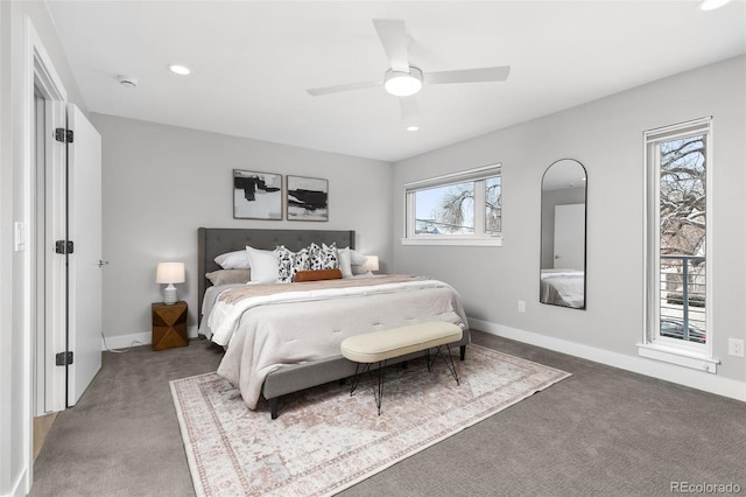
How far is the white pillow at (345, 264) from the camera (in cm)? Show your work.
Endpoints: (344, 248), (347, 278)
Actual size ~ 37.1 cm
Size in pixels = sqrt((347 - 344)**2 + (278 - 248)**2) = 30 px
Focal length ~ 350 px
Depth = focal length * actual size / size in pixels = 350 * 37.1 / 30 = 432.8 cm
